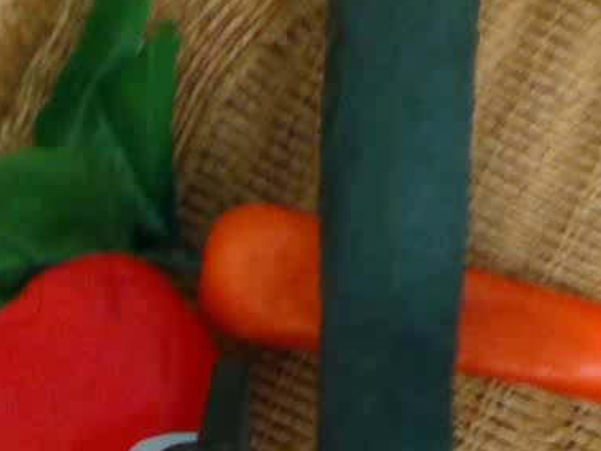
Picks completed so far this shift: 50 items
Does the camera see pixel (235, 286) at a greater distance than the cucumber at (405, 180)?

Yes

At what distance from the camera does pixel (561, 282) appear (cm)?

~29.6cm

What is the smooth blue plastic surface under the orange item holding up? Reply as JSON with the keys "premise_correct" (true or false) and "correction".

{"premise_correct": false, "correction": "The surface under the orange item is tan and woven, like wicker, not smooth blue plastic."}

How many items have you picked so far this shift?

50 items

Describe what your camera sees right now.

A long dark green item that looks like a cucumber lies across an orange carrot-like item on a tan woven surface. To the left is a rounded red item beside some green leaves. The view is close up and a little blurry.

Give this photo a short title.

Colorful produce on woven wicker

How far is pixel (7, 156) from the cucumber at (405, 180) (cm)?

~10.7cm

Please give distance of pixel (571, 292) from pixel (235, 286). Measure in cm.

~10.5cm

